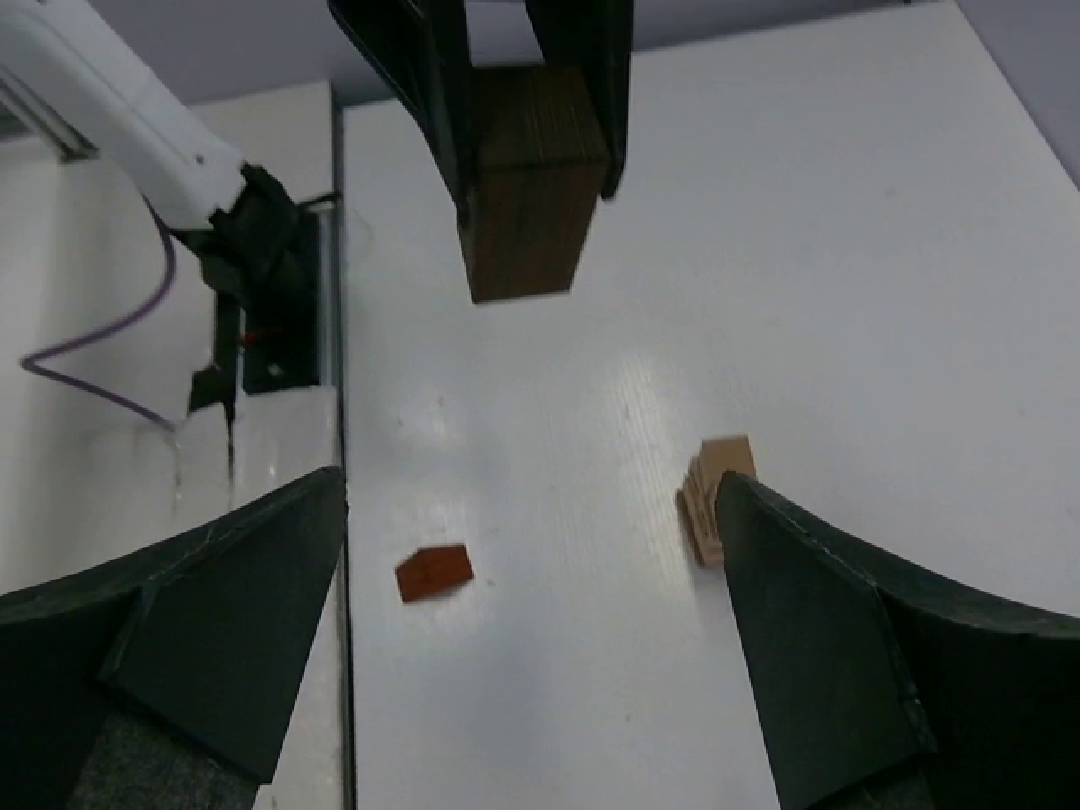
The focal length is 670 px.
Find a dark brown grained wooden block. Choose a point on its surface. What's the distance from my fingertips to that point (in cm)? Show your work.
Where the fingertips would meet: pixel (529, 484), depth ≈ 14.9 cm
Dark brown grained wooden block: pixel (542, 156), depth ≈ 14.2 cm
Ahead = object depth - fingertip depth = 14.2 - 14.9 = -0.7 cm
Right of the fingertips ≈ 0.3 cm
Down from the fingertips ≈ -7.1 cm
Distance = √(ahead² + right² + down²) = √((-0.7)² + 0.3² + (-7.1)²) = 7.1 cm
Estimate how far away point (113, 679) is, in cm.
7.2
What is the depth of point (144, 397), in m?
0.620
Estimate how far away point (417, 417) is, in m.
0.576
